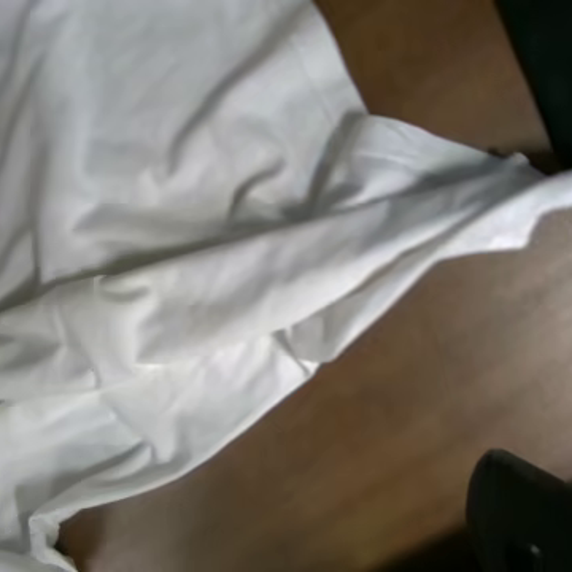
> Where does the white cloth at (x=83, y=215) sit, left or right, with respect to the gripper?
Left
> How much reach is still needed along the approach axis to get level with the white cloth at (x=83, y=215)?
22 cm
